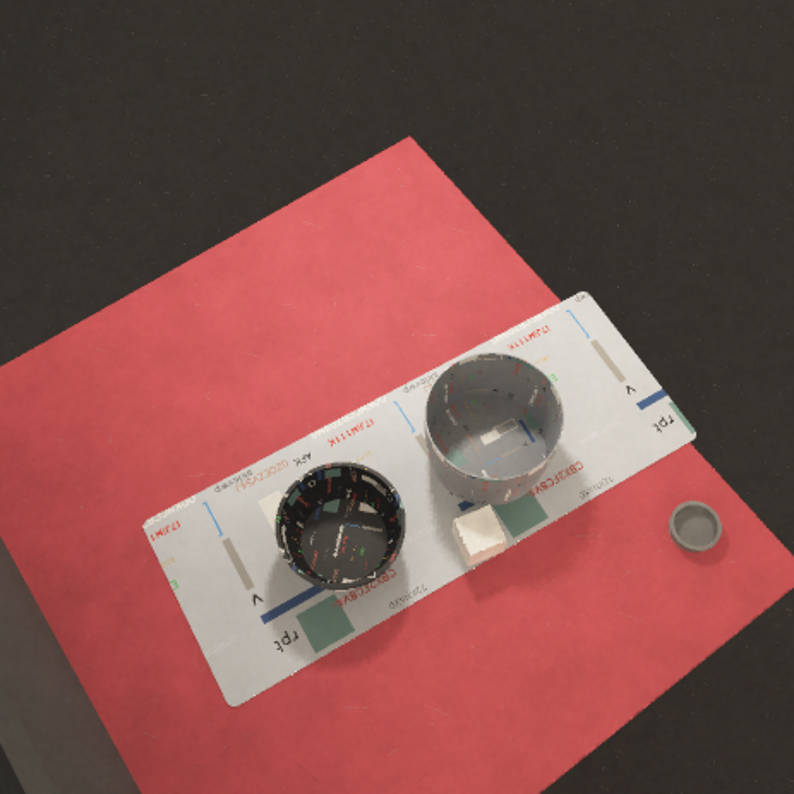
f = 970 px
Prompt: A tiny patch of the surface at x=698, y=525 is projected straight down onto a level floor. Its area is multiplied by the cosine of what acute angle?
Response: 1 degree.

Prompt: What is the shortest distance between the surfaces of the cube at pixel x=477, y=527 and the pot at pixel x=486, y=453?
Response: 0.4 in.

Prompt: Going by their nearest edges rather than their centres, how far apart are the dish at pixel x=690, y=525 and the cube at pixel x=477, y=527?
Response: 7.6 in.

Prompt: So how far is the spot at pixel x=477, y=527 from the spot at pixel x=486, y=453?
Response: 4.4 in.

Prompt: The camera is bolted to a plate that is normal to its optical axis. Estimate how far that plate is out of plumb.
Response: 65 degrees.

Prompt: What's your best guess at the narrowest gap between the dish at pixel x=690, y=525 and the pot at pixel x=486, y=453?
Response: 6.0 in.

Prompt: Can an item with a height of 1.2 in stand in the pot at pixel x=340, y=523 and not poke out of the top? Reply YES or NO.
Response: YES.

